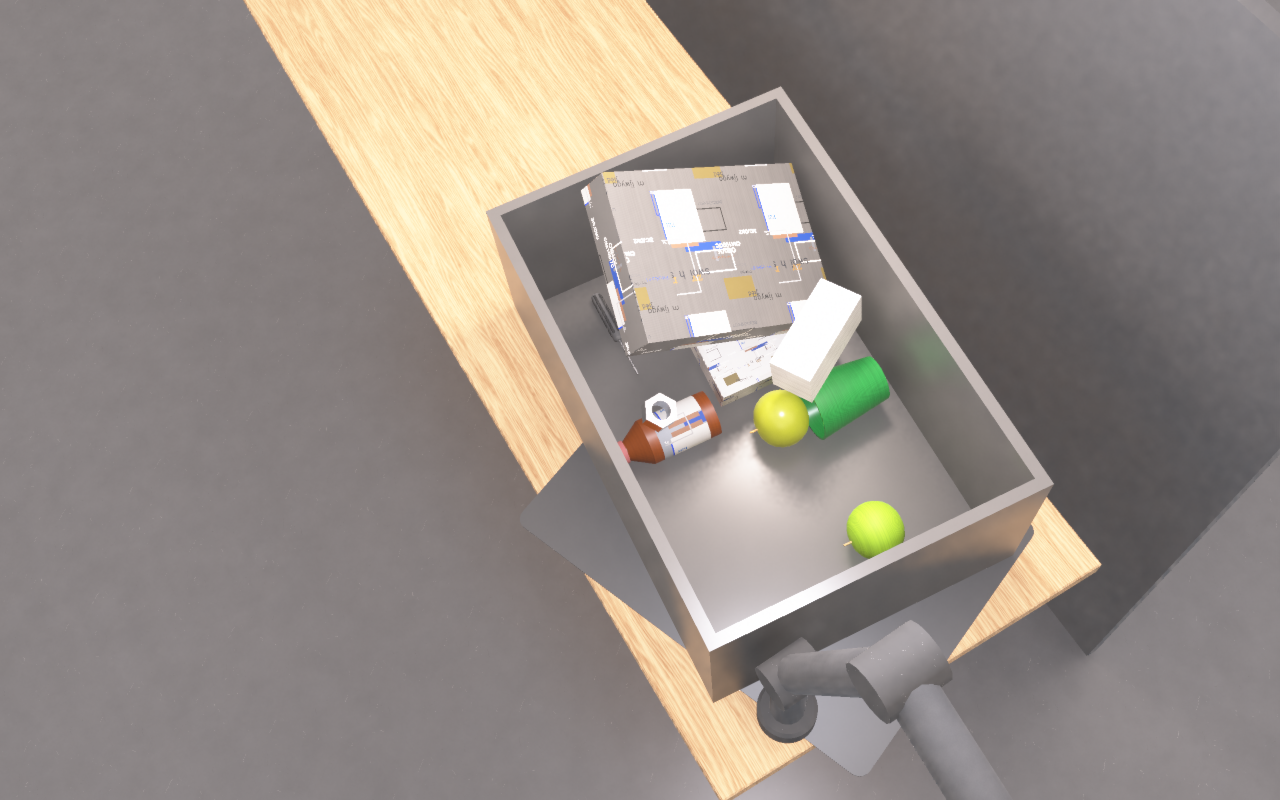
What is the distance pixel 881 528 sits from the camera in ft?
4.784

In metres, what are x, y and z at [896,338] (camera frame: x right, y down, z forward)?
(0.310, -0.074, 1.524)

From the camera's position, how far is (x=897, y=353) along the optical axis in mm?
1543

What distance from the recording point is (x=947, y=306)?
2.034m

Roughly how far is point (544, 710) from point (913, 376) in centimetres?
106.2

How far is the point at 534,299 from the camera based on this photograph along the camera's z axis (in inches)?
57.30

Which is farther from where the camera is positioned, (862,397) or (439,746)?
(439,746)

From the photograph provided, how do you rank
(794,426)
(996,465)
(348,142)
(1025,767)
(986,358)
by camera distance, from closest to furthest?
(996,465) → (794,426) → (348,142) → (986,358) → (1025,767)

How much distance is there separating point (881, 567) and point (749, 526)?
0.283 meters

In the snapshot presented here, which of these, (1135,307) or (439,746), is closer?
(1135,307)

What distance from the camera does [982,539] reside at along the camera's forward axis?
137.3cm

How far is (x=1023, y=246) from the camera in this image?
172.5cm

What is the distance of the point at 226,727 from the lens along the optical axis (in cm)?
228.3

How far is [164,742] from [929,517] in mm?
1500

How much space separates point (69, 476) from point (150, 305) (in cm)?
40.7

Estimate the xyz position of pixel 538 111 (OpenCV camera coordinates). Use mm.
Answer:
(-150, -426, 1861)

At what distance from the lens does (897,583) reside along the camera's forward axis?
1.368 m
